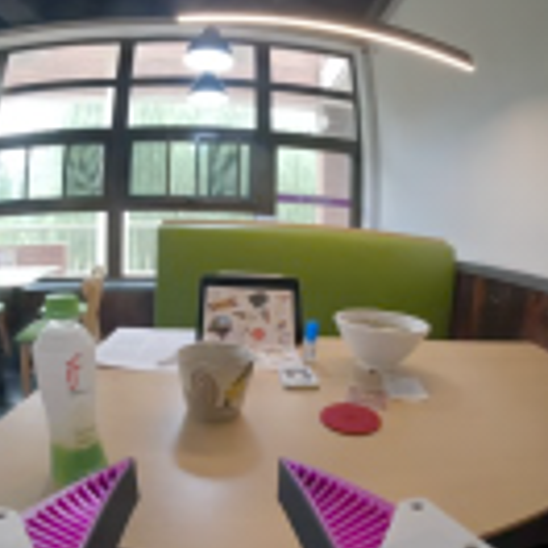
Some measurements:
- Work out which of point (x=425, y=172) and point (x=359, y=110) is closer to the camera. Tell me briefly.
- Going with point (x=425, y=172).
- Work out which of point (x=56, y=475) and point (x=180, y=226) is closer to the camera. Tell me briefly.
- Going with point (x=56, y=475).
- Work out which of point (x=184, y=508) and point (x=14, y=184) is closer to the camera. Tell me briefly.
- Going with point (x=184, y=508).
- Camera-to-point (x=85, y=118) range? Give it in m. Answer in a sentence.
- Point (x=85, y=118) sits about 2.84 m away.
